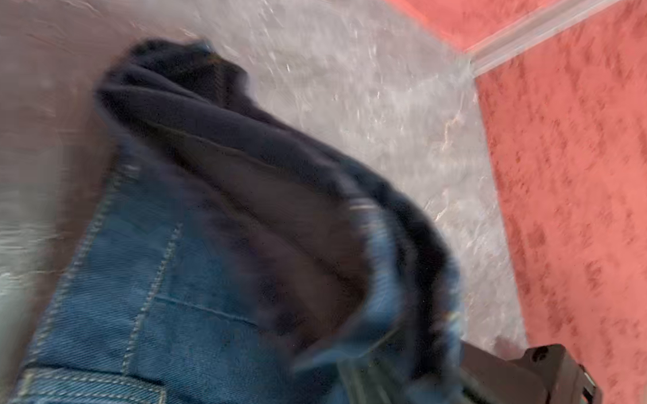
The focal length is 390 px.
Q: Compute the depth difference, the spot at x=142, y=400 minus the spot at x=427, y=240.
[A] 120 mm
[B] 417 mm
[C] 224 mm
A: A
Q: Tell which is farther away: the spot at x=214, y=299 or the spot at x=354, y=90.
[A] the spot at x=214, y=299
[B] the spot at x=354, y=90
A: B
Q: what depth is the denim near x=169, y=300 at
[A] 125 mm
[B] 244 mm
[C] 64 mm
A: B
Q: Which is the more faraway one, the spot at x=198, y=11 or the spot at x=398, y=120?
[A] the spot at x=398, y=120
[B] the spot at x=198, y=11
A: A
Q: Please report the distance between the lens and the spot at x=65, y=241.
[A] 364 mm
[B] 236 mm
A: B
